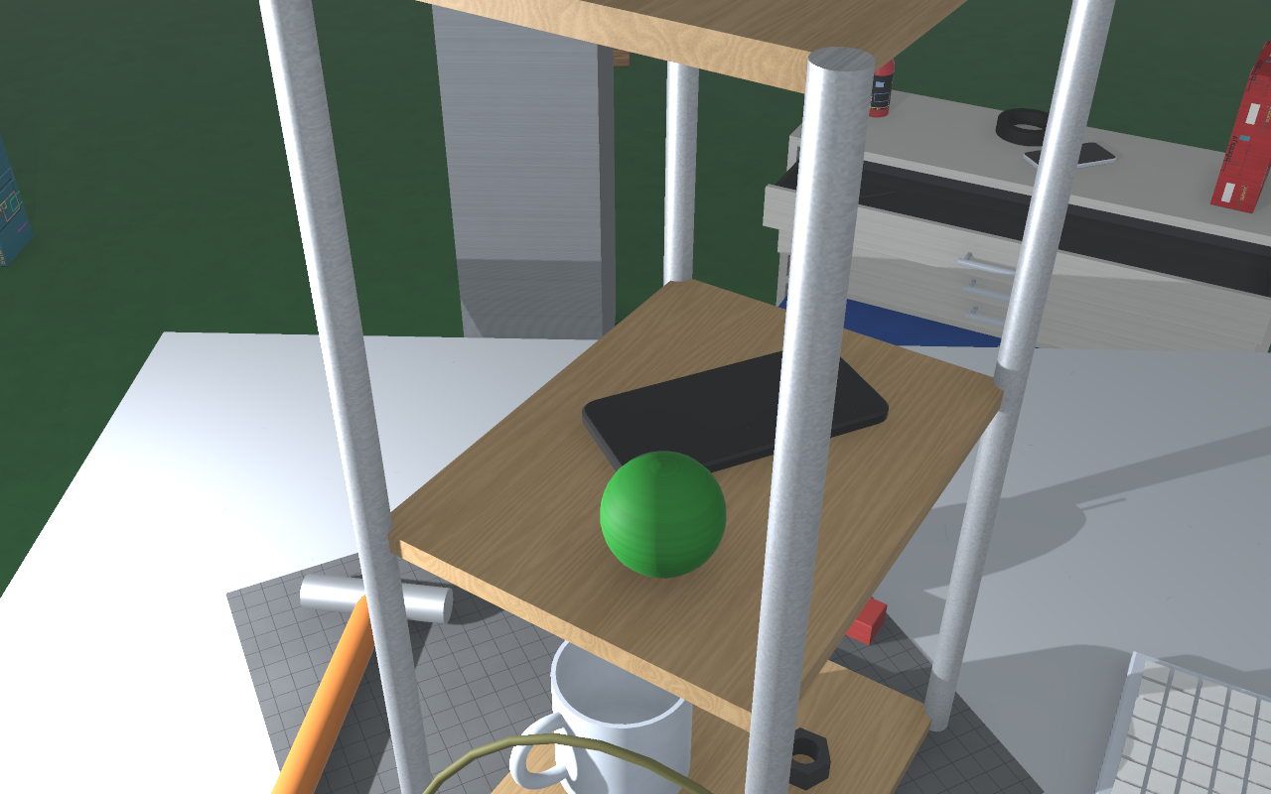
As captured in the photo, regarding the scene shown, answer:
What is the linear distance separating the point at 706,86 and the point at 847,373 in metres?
3.085

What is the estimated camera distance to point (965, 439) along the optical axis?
2.124ft

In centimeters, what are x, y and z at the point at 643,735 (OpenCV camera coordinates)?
(0.5, 20.2, 73.9)

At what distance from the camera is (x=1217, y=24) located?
13.303 feet

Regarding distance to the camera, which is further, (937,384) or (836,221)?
(937,384)

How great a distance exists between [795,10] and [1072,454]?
0.823 metres

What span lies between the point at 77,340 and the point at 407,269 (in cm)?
69.8

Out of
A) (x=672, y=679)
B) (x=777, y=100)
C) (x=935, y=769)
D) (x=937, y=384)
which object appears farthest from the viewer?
(x=777, y=100)

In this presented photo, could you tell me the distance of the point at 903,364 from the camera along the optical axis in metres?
0.702

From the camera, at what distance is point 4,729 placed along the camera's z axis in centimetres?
85.4

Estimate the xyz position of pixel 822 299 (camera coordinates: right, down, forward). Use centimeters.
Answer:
(5.6, -2.9, 37.0)

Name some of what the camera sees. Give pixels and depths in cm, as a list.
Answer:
- hammer [345, 668]: 86.4 cm
- mug [615, 705]: 84.9 cm

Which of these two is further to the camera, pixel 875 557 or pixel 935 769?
pixel 935 769

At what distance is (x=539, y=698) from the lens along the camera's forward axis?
87.5 centimetres

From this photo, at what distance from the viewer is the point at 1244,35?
3.975 m

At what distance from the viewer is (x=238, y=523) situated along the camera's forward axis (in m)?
1.023

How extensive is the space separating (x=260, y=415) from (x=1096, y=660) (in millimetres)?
741

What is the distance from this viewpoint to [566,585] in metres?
0.561
